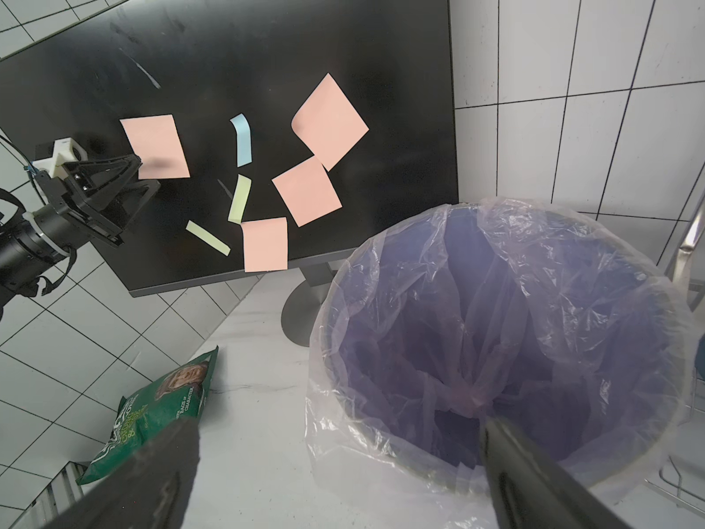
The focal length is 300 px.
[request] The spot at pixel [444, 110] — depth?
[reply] 13.9 inches
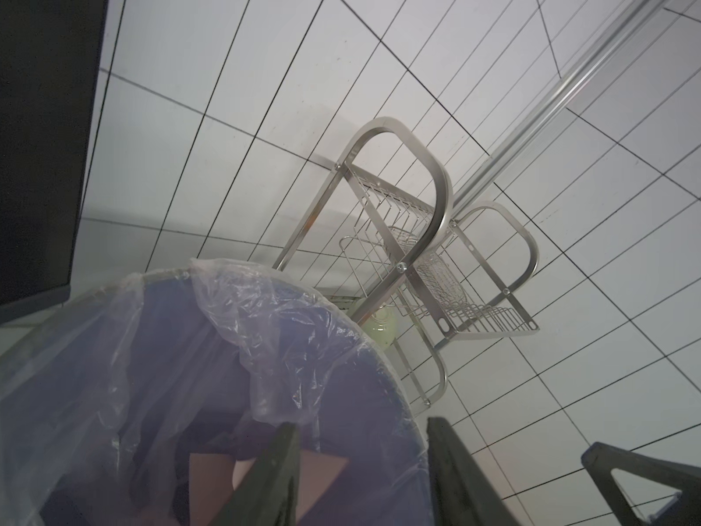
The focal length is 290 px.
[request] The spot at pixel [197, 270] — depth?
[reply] 7.5 inches
